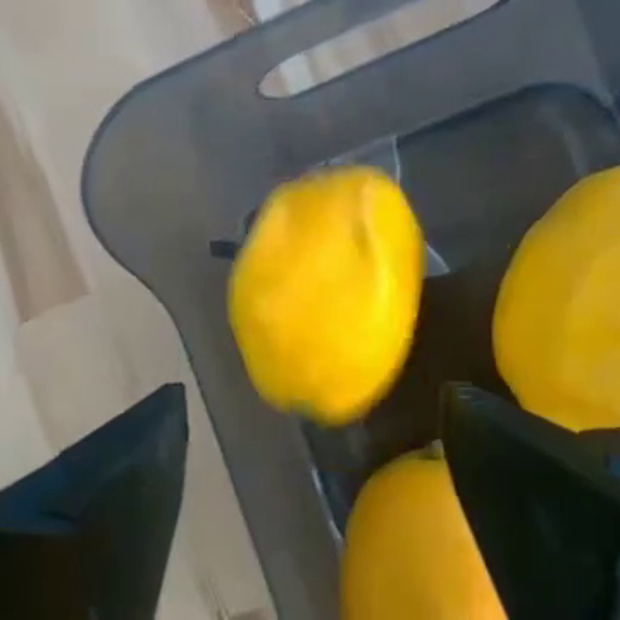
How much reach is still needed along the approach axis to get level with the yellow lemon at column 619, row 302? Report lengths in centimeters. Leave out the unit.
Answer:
1.9
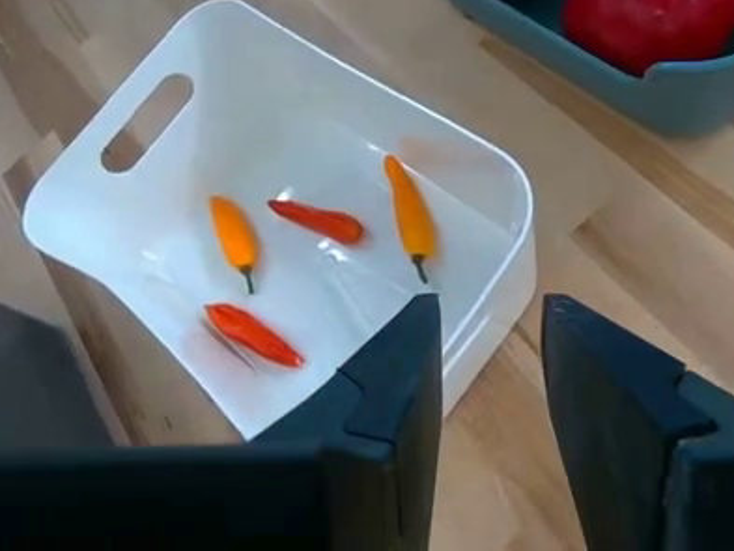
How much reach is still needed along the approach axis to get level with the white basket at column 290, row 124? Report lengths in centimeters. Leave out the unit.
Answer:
23.4
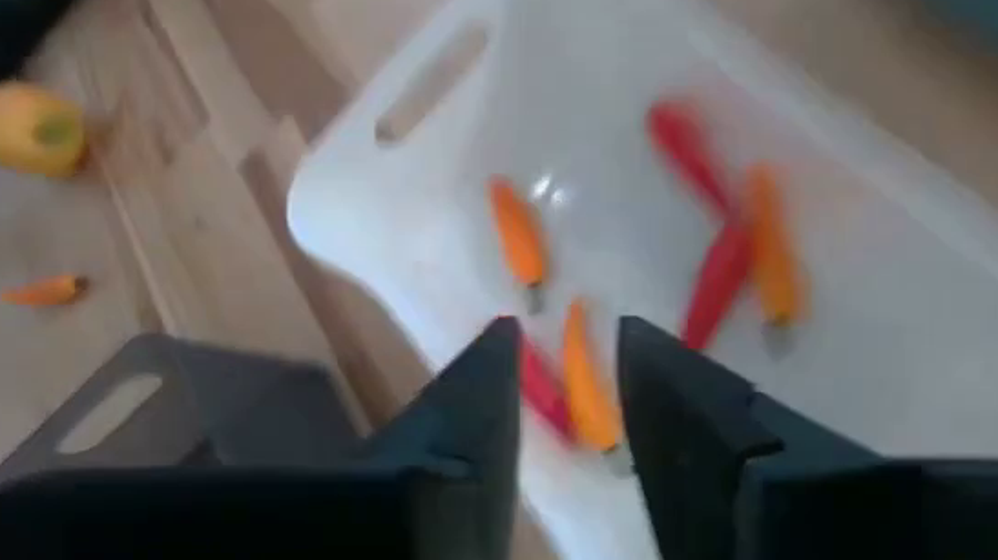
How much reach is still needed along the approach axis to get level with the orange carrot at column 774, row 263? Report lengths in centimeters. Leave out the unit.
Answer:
9.4
